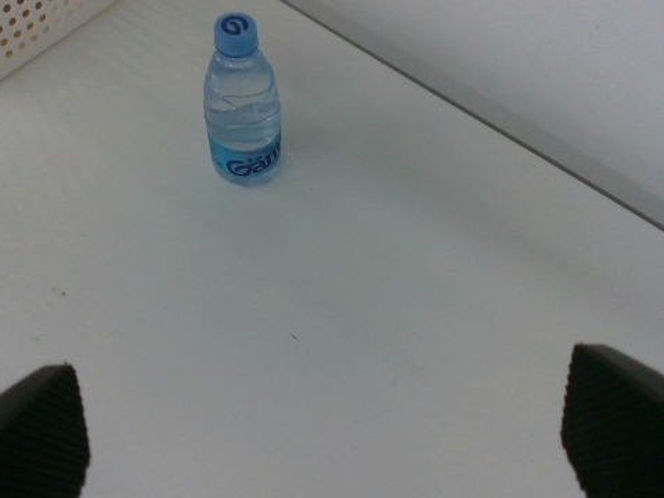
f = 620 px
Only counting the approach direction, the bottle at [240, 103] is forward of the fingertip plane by 39 centimeters.
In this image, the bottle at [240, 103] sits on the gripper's left.
